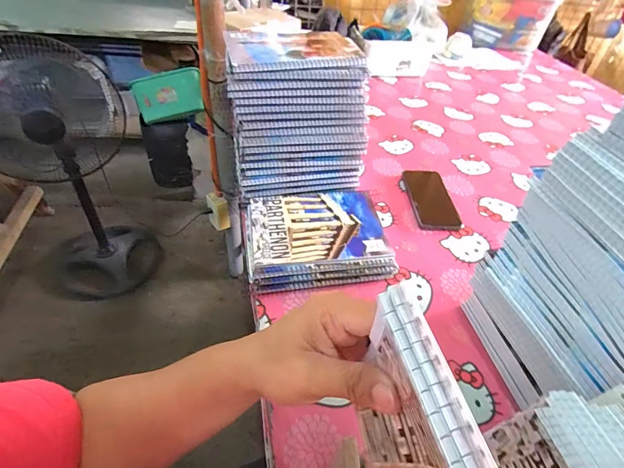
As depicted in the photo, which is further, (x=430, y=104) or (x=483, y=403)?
(x=430, y=104)

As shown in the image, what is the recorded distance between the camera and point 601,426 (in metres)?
0.263

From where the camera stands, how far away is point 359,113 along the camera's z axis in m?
0.569

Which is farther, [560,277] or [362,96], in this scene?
[362,96]

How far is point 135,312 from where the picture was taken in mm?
1449

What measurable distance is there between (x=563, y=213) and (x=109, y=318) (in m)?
1.547

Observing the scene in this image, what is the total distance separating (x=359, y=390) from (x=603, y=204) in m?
0.240

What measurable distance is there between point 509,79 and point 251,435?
129.7 centimetres

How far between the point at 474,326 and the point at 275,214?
328 mm

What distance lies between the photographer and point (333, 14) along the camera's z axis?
97.0 centimetres

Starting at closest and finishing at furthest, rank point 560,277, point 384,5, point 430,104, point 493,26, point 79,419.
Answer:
1. point 79,419
2. point 560,277
3. point 430,104
4. point 493,26
5. point 384,5

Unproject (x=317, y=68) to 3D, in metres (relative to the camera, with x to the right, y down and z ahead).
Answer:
(0.008, -0.238, 0.523)

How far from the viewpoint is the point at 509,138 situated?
89.8 cm

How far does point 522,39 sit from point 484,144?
0.877 m

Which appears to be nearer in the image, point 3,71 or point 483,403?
point 483,403

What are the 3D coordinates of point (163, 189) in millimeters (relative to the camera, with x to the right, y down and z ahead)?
(-802, -240, 1962)

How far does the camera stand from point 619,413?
27.1cm

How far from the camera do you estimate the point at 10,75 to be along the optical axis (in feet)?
5.835

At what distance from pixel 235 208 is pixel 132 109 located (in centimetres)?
139.0

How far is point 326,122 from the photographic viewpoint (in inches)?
22.45

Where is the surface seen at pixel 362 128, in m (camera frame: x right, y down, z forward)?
(0.081, -0.169, 0.585)

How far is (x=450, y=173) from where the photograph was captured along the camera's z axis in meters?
0.755

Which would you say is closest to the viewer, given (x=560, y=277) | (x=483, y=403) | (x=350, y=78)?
(x=560, y=277)
